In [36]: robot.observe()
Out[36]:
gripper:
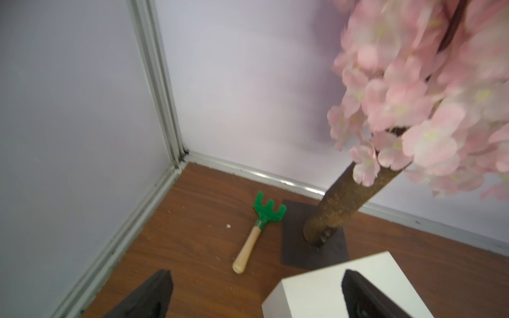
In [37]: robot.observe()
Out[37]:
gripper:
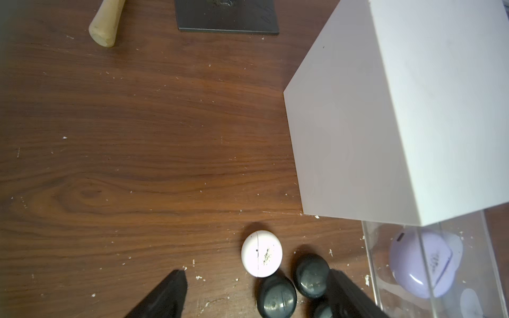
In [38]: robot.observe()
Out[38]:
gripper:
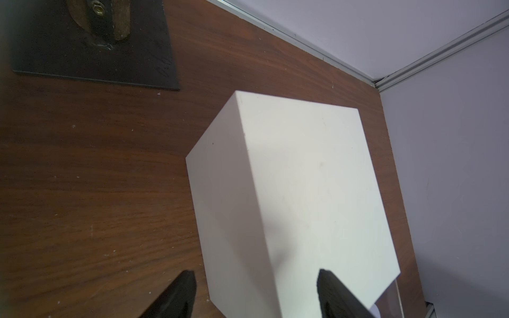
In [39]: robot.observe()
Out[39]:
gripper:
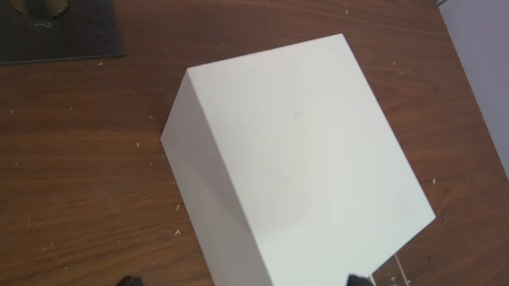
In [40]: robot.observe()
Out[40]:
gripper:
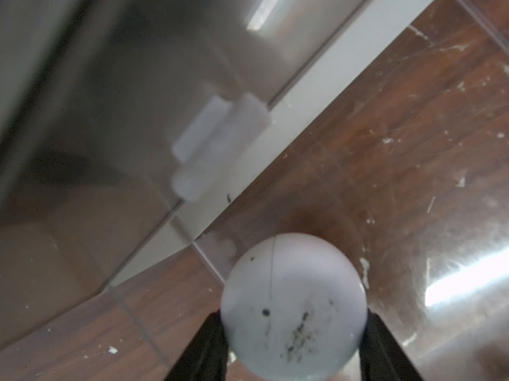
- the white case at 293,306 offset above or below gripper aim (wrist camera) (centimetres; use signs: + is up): 1.6
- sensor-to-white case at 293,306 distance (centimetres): 8.0
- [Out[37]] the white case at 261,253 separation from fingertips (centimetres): 11.5
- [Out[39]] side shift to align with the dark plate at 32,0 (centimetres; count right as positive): -20.0
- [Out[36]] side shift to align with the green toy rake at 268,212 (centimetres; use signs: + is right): 3.2
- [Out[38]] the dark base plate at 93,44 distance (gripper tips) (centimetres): 27.1
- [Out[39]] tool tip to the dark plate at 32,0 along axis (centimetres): 22.5
